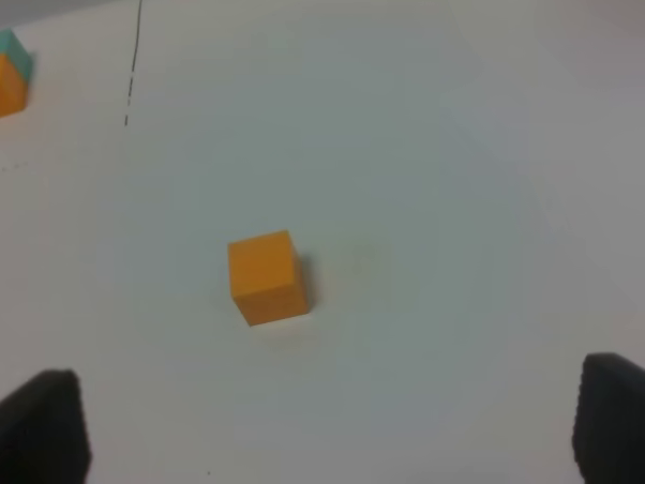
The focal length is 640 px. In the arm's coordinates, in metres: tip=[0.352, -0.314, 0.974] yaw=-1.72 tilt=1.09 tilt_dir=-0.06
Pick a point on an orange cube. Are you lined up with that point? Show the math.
Orange cube: at (268, 276)
Spot straight below the gripper: below the picture
Offset right in the picture ~ -0.056 m
Offset up in the picture ~ 0.170 m
Picture right, in the arm's axes = (cos(yaw), sin(yaw)) = (cos(-1.72), sin(-1.72)) = (-0.149, -0.989)
Picture up, in the arm's axes = (-sin(yaw), cos(yaw)) = (0.989, -0.149)
Move = offset right * picture right + offset up * picture up = -0.056 * (-0.149, -0.989) + 0.170 * (0.989, -0.149) = (0.176, 0.030) m
Goal = tip + move = (0.352, -0.314) + (0.176, 0.030) = (0.528, -0.284) m
Length of the move = sqrt(0.176**2 + 0.030**2) = 0.179 m
Lined up (within 0.02 m)? 0.179 >= 0.02, so no
